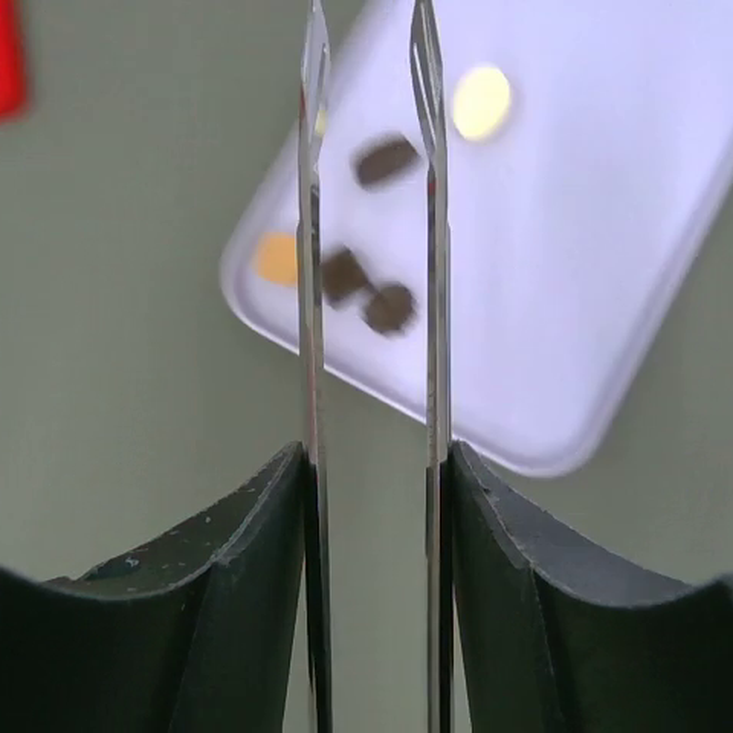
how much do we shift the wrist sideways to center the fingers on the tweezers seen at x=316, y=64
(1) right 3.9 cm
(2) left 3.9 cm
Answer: 2
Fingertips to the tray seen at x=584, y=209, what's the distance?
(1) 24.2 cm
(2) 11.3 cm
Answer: 1
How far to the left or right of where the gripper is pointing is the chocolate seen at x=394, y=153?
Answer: Right 0.6 cm
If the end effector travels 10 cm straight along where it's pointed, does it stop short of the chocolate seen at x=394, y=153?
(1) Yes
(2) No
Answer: 1
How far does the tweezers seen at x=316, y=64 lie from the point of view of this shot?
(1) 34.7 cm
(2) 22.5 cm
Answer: 1
